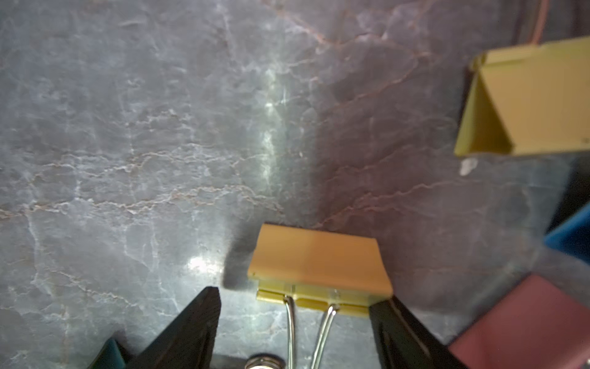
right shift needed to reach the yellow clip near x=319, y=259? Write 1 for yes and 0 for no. 1
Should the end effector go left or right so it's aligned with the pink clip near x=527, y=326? Looks like right.
